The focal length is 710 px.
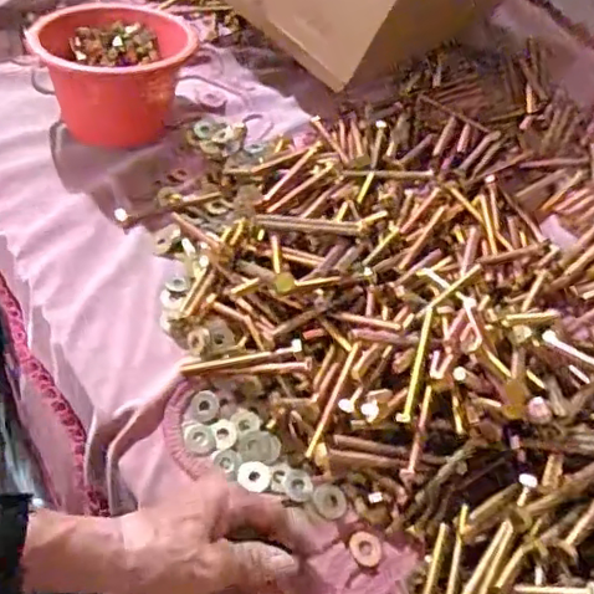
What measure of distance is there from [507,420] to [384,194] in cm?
28.1

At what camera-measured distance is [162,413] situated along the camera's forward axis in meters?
0.601

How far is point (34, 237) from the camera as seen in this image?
67.2 cm

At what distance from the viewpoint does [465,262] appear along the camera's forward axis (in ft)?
2.287

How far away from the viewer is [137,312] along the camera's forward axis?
2.135 ft

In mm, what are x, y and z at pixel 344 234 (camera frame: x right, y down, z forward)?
(45, -62, 686)

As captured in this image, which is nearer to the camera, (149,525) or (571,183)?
(149,525)

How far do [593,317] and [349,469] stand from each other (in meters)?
0.299

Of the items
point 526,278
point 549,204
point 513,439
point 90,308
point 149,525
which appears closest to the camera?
point 149,525

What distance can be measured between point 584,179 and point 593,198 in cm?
2.9

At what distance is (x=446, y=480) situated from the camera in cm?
58.4

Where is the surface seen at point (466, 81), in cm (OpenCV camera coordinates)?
(22.3, -28.6, 93.7)

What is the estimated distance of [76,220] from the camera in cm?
68.7

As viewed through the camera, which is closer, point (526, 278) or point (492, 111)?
point (526, 278)

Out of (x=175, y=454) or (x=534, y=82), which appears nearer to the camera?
(x=175, y=454)

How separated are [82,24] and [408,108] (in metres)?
0.404

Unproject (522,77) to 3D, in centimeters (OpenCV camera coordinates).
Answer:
(30.4, -29.9, 97.0)

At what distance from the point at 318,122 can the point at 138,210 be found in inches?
10.11

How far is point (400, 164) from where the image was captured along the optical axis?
787 mm

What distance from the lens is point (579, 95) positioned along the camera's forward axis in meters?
0.957

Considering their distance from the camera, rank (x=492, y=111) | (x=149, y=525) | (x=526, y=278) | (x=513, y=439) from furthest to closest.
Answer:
1. (x=492, y=111)
2. (x=526, y=278)
3. (x=513, y=439)
4. (x=149, y=525)

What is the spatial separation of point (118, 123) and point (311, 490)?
426 mm

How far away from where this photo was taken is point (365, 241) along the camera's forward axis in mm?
688
